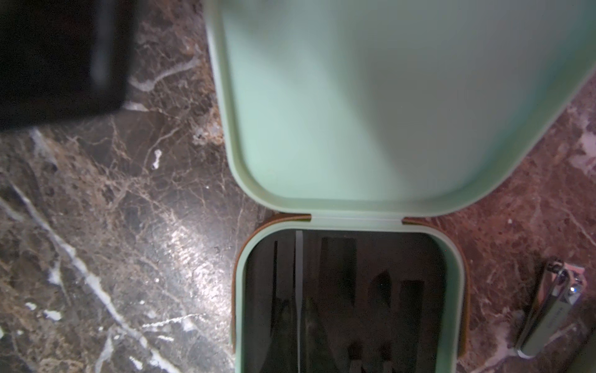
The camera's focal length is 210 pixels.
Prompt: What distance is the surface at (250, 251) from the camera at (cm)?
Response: about 9.5 centimeters

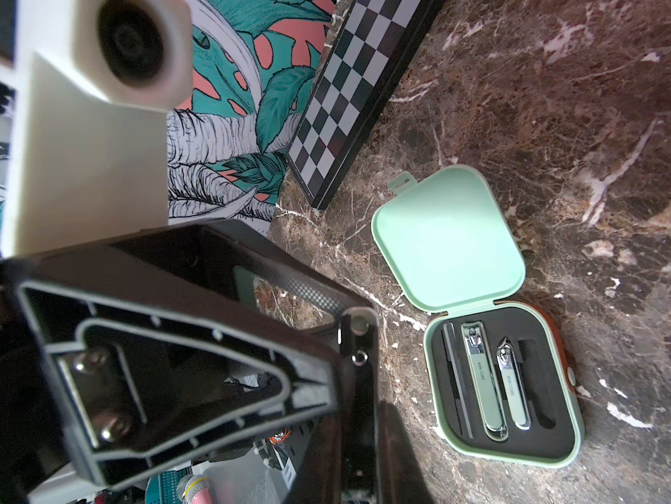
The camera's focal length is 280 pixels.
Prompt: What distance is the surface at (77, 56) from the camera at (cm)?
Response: about 8.3 centimeters

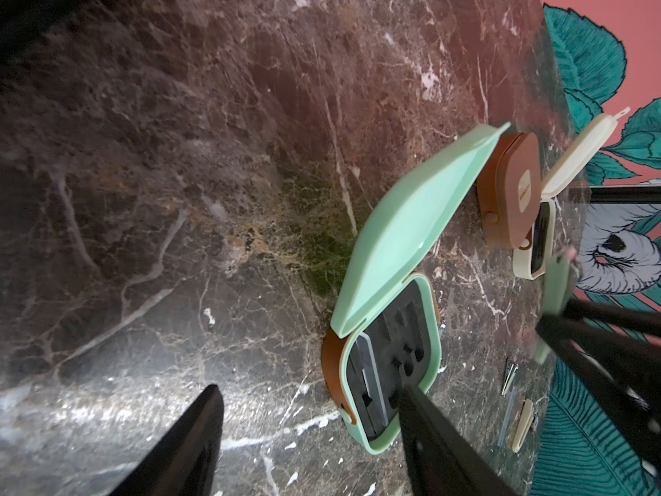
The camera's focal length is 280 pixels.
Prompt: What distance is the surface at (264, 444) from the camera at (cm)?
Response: about 16.7 centimeters

